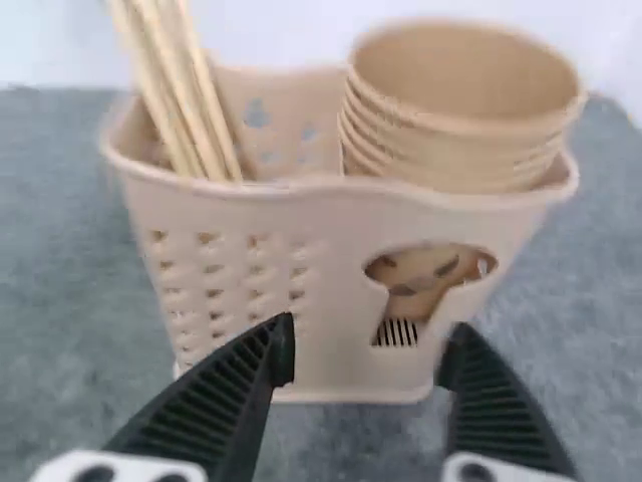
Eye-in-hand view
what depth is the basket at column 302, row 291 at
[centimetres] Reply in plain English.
Somewhere near 17.5 centimeters.
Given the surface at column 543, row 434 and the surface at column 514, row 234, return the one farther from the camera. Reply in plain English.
The surface at column 514, row 234, it's more distant.
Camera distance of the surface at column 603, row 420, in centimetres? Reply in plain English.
Roughly 24.5 centimeters.
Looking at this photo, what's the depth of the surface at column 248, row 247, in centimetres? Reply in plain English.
Maybe 15.5 centimeters.
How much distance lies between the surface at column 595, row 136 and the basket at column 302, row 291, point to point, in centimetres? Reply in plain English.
About 39.4 centimeters, straight-line.
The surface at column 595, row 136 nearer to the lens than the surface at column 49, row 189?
No
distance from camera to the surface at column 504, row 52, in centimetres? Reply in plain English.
I'd say 16.6 centimeters.
